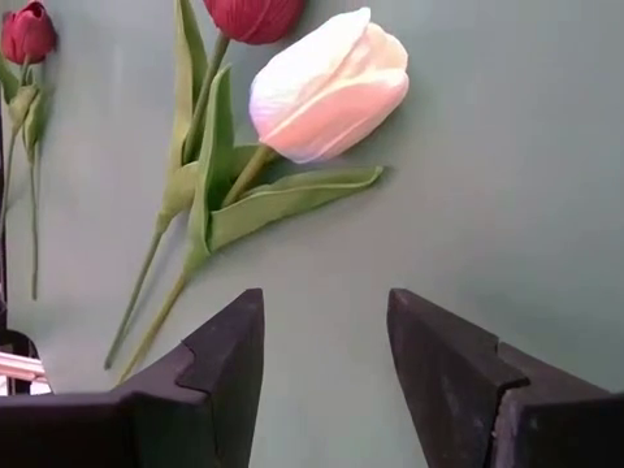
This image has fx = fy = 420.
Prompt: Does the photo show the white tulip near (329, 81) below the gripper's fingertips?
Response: No.

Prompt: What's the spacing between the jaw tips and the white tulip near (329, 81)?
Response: Measured from the fingertips, the white tulip near (329, 81) is 5.8 centimeters away.

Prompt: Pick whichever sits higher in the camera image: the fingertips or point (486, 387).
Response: In the camera image, the fingertips appear higher than point (486, 387).

